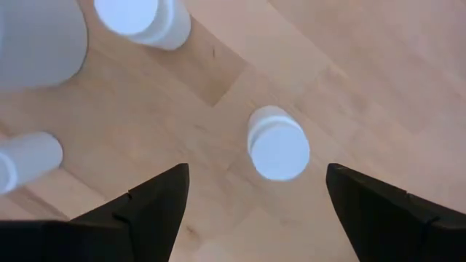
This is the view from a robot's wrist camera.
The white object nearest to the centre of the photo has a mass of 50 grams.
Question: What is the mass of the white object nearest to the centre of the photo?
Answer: 50 grams

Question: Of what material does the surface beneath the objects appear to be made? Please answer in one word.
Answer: Wood

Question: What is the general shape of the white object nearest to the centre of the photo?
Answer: Cylindrical

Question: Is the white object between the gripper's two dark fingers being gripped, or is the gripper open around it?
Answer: The gripper is open

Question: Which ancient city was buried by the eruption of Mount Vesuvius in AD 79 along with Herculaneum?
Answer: Pompeii

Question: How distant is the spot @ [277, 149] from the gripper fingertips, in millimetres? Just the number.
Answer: 37

